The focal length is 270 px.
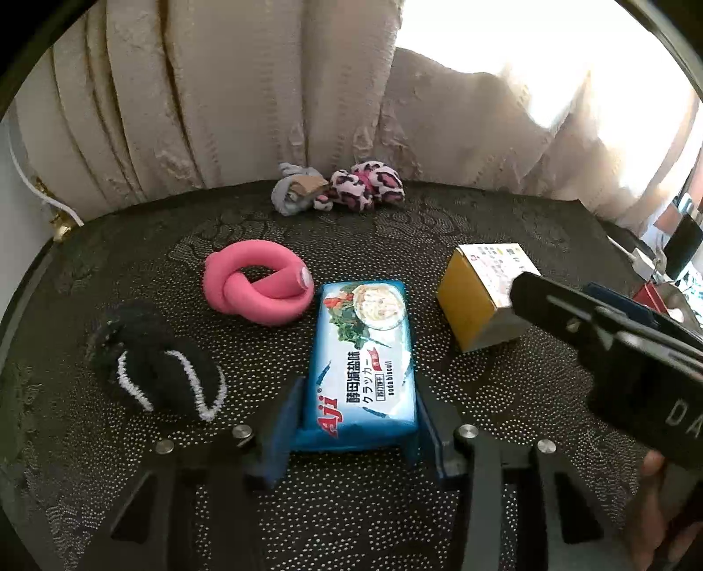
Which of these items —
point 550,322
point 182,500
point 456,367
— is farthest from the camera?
point 456,367

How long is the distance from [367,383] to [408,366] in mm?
19

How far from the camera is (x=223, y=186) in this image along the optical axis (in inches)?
10.12

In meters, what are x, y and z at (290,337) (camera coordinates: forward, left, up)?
(0.145, 0.036, -0.016)

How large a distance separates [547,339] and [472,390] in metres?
0.082

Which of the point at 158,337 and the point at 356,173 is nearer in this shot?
the point at 158,337

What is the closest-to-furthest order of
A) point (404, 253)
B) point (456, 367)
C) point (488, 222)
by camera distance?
point (456, 367), point (404, 253), point (488, 222)

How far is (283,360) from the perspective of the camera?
0.134 metres

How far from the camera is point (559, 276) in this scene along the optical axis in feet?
0.661

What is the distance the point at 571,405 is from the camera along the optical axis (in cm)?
12.5

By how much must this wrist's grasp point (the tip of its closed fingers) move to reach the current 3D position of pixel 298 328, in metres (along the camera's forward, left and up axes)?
(0.017, 0.032, 0.024)

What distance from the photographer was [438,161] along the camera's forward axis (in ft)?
0.912

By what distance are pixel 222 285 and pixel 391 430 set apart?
0.108m

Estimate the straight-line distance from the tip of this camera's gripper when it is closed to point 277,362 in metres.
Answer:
0.041

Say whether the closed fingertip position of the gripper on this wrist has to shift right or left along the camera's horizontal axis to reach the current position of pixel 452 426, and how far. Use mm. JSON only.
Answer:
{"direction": "right", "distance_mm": 32}

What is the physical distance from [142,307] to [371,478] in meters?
0.132

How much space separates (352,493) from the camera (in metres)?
0.097

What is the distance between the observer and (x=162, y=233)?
0.632 feet

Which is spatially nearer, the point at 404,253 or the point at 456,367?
the point at 456,367

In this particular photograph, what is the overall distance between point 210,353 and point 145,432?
0.061 meters

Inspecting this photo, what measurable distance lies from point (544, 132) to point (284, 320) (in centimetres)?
34.1

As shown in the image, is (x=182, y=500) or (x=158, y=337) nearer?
(x=182, y=500)

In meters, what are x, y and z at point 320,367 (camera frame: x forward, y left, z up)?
(0.112, 0.015, -0.025)

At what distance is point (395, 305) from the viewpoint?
0.131 m

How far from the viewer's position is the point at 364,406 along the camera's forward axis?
0.100m

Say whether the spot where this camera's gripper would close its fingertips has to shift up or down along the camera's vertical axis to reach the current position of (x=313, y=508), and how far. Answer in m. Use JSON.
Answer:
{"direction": "down", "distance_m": 0.050}

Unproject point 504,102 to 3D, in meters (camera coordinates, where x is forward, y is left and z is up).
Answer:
(0.200, -0.165, 0.229)
